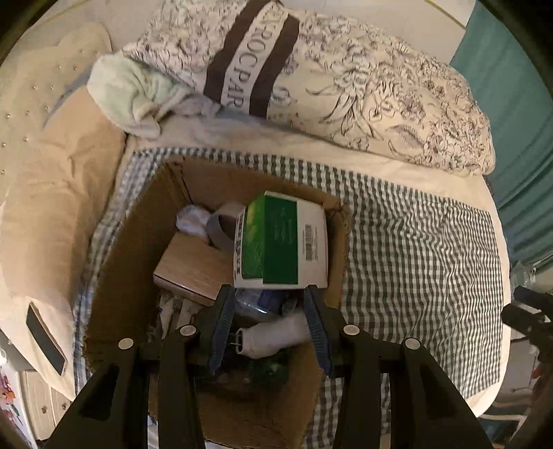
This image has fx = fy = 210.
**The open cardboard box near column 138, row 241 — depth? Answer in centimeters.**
That's 21.0 centimeters.

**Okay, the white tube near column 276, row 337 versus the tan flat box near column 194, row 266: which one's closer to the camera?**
The closer one is the white tube.

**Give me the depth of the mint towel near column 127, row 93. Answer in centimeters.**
Its depth is about 31.2 centimeters.

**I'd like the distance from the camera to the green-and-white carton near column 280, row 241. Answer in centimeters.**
The green-and-white carton near column 280, row 241 sits about 19.6 centimeters away.

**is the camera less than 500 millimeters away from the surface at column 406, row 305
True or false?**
True

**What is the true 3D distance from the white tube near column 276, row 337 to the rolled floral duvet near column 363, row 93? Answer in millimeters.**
Close to 457 millimeters.

